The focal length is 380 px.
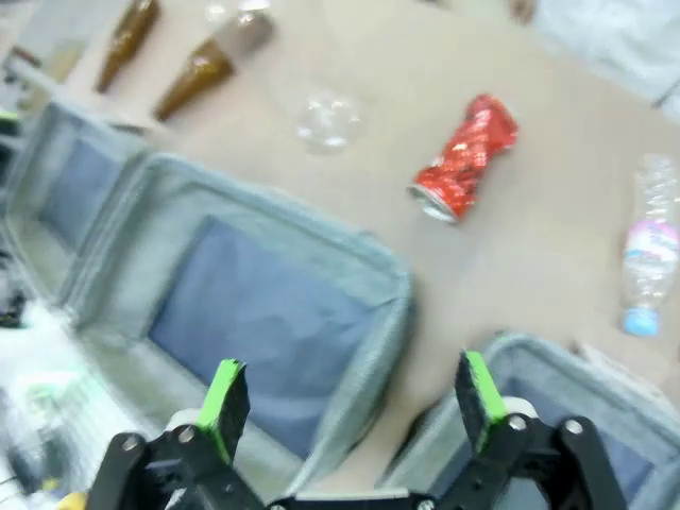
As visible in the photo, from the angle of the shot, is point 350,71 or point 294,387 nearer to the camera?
point 294,387

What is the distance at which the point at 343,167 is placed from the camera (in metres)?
0.387

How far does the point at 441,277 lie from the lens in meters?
0.342

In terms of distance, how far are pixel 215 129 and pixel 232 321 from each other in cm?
23.6

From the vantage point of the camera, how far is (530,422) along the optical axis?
0.298 feet

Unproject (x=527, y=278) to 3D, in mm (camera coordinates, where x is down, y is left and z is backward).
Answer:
(15, -170, -322)

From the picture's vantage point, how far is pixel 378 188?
0.373 metres

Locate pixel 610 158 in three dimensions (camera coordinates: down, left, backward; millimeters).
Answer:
(-107, -277, -318)

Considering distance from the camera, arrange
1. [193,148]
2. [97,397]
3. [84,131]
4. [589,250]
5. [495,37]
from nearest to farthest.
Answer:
[589,250] → [495,37] → [193,148] → [84,131] → [97,397]

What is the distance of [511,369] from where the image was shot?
0.982 feet

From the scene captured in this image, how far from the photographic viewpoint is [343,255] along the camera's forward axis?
0.350 m

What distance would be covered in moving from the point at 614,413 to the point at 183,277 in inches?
18.01

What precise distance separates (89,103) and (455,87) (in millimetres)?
585

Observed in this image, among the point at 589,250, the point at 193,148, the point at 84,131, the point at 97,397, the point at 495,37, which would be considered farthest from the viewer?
the point at 97,397

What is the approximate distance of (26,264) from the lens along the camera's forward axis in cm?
40.8

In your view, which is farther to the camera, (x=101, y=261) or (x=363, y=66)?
(x=363, y=66)

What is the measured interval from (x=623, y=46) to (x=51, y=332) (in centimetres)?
102.6

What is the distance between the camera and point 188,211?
0.399 meters

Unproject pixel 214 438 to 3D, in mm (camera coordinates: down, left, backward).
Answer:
(49, 35, -96)

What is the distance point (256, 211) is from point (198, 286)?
0.104 m

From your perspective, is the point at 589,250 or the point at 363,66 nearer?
the point at 589,250

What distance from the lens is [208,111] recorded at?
0.446 metres

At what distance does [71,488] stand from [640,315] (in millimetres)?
972
